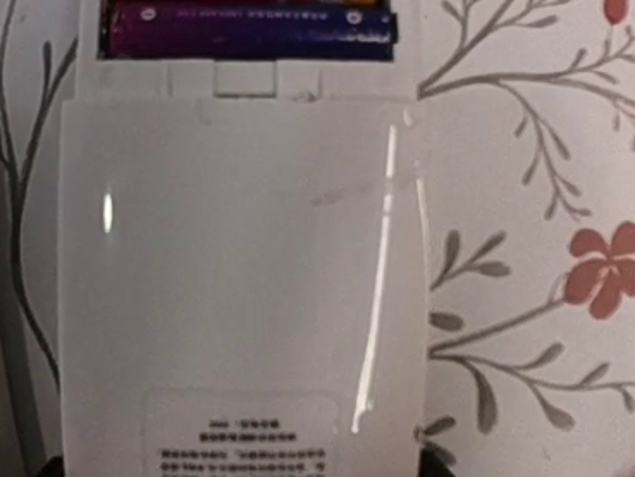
Query: What's the as-the-crow-flies distance from the spot at (264, 278) to the spot at (238, 353)? Give it in cm. A rough figure will do.
Result: 1 cm
Query: How far into the scene is the spot at (446, 64), counting from the camera? Give it in cm. A rough figure will do.
Result: 10 cm
Query: Relative to the spot at (128, 429), how far back does the spot at (441, 307) sit? Give it in cm. A rough figure will do.
Result: 2 cm
Query: Distance from camera to the spot at (604, 73): does it exceed 20 cm? Write 1 for yes and 0 for no.
Result: 0
Query: If I drew a straight line from the spot at (446, 64) to the spot at (604, 73), how long would it be? Give it in cm. A rough figure will do.
Result: 3 cm
Query: How far does the spot at (238, 353) lie from the point of view of this shot? Give it in cm. A rough figure will do.
Result: 8 cm
Query: distance camera the spot at (264, 278)
Give it in cm. A rough figure will do.
Result: 8 cm
